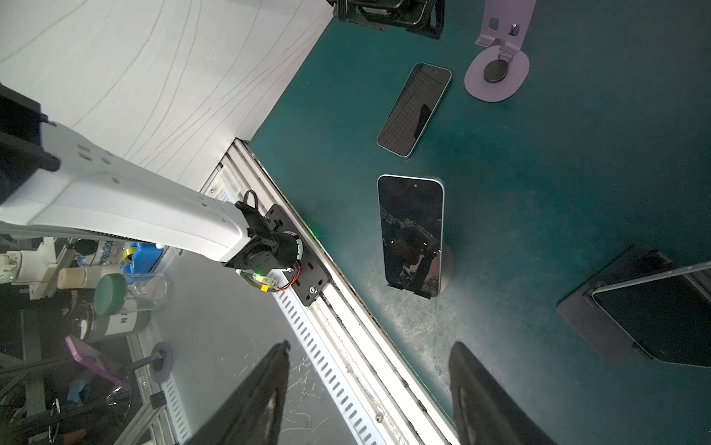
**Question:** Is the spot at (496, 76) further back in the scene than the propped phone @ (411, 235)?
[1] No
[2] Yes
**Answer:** [2] Yes

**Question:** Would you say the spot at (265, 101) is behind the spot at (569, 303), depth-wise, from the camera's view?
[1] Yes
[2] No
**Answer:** [1] Yes

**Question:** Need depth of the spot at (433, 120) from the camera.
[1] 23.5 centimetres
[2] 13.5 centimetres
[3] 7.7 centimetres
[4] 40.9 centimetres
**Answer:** [4] 40.9 centimetres

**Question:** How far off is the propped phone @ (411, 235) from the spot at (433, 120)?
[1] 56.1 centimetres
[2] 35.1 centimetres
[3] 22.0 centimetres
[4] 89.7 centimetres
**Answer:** [3] 22.0 centimetres

